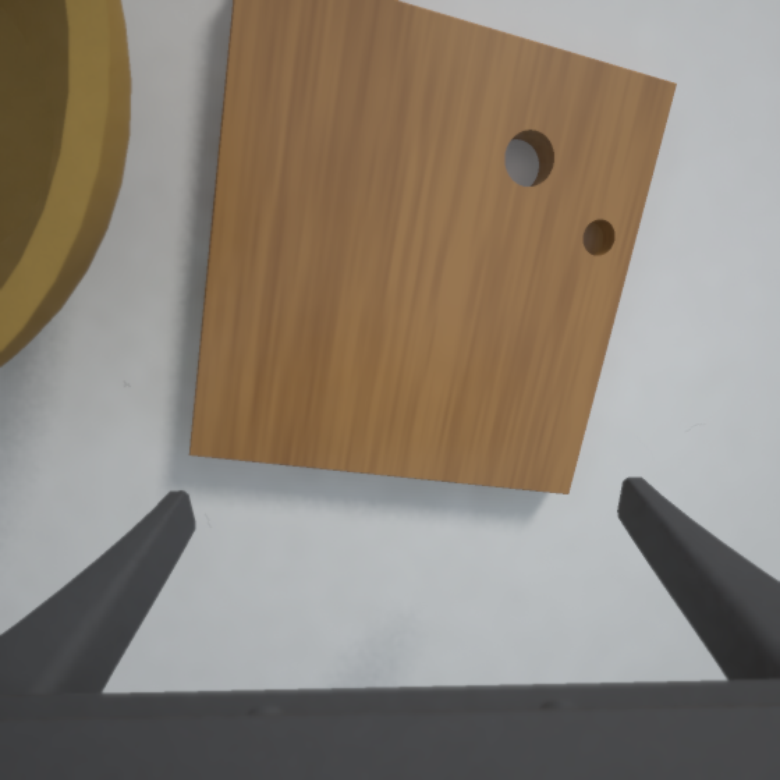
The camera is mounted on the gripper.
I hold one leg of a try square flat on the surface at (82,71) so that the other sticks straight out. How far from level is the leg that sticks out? 90°
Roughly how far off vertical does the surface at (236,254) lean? 90°
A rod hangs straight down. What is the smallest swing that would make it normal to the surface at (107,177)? 84°
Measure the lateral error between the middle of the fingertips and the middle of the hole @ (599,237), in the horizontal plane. 3 in
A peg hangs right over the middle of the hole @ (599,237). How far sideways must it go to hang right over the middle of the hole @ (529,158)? 1 in
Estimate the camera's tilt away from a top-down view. 16°
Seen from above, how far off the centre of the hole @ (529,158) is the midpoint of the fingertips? 4 in
